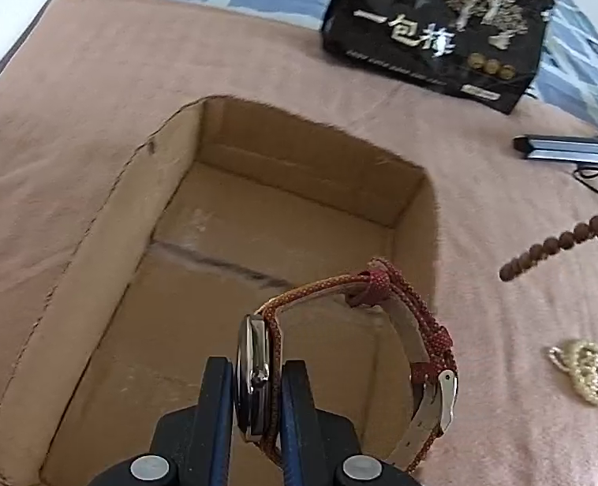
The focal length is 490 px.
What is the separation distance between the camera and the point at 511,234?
0.391m

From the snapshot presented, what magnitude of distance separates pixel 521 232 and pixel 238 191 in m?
0.247

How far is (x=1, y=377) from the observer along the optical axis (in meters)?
0.220

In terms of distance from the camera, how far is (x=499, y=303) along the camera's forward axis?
34.1 cm

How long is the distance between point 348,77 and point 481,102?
16.3cm

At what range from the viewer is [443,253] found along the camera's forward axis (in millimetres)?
357

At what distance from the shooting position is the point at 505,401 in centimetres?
29.1

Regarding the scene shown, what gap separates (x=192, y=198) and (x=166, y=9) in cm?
27.2

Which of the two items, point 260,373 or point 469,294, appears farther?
point 469,294

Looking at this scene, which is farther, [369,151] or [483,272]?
[483,272]

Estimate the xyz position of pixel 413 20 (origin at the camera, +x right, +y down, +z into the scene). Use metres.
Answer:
(0.119, -0.222, 0.445)

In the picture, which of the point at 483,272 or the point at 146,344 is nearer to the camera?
the point at 146,344

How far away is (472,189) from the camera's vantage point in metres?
0.413

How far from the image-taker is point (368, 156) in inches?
12.38

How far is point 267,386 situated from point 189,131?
0.239 m

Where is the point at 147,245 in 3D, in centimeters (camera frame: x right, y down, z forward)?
(-9.3, 0.1, 28.9)

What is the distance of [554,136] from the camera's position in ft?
1.552
